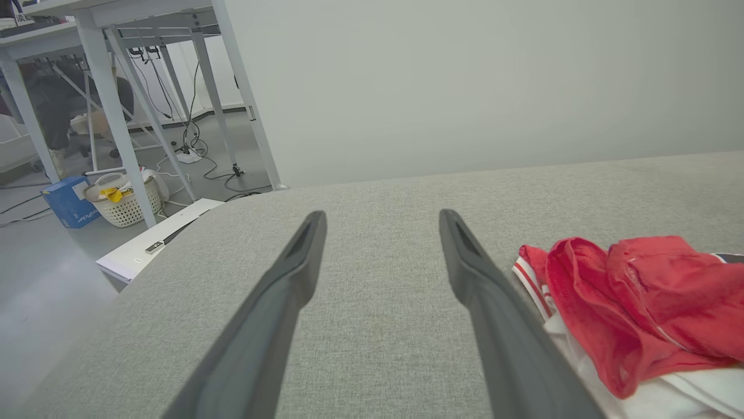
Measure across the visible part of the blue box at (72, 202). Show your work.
Real size: about 21.3 cm
Opposite edges: (61, 180), (83, 225)
Apparent size = sqrt((83 - 61)^2 + (225 - 180)^2) = 50 px
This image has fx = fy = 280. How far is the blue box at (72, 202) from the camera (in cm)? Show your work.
Depth = focal length * real size / apparent size = 280 * 21.3 / 50 = 119.3 cm
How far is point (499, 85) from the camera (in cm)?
52.0
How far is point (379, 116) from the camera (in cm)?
54.1
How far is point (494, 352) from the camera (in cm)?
6.4
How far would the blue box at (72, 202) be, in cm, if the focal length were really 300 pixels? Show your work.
Depth = focal length * real size / apparent size = 300 * 21.3 / 50 = 127.8 cm
